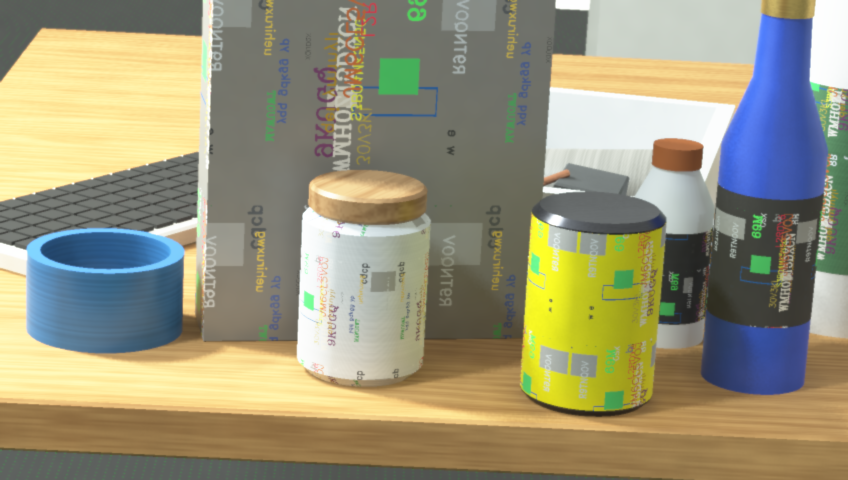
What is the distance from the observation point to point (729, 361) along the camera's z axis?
134.3 centimetres

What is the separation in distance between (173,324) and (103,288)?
2.16 inches

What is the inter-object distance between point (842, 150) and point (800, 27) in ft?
0.470

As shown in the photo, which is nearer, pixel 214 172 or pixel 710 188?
pixel 214 172

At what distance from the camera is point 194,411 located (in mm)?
1274

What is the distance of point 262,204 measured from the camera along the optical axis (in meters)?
1.362

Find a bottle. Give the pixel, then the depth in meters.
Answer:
(768, 216), 1.314 meters

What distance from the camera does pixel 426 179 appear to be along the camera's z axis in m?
1.376

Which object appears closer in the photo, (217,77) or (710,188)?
(217,77)

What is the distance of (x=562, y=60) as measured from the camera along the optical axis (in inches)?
87.22

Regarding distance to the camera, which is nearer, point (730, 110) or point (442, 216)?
point (442, 216)

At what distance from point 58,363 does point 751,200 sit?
0.399 metres

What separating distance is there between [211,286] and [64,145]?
0.473m

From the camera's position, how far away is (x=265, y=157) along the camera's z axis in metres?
1.355

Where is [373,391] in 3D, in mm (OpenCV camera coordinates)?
(-28, 84, 1314)

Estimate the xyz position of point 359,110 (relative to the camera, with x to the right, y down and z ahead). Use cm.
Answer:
(-3.7, -7.4, 135.7)

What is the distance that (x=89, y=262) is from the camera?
4.659 ft

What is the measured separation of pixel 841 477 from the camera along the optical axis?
4.226 feet
